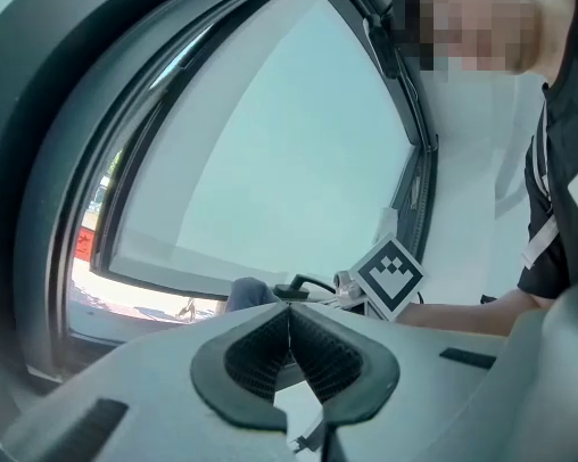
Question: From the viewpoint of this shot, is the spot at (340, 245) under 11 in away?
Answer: No

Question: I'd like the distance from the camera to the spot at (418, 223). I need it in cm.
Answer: 60.3 cm from the camera.

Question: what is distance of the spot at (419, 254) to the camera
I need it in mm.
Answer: Somewhere near 594 mm.

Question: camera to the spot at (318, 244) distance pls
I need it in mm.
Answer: 479 mm, roughly.

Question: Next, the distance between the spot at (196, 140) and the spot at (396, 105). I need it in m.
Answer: It's about 0.704 m.

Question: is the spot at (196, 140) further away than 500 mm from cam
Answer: No

